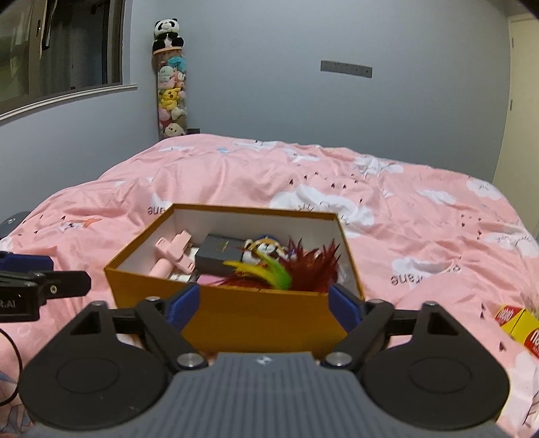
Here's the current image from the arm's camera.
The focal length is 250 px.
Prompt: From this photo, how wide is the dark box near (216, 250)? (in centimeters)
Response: roughly 7.4 cm

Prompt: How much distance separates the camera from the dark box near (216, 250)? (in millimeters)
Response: Approximately 413 mm.

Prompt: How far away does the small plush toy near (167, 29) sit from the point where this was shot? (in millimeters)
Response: 1572 mm, roughly.

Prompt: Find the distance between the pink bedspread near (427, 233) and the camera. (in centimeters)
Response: Maybe 51.2 cm.

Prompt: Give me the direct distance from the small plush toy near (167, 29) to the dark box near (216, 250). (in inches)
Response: roughly 88.2 in

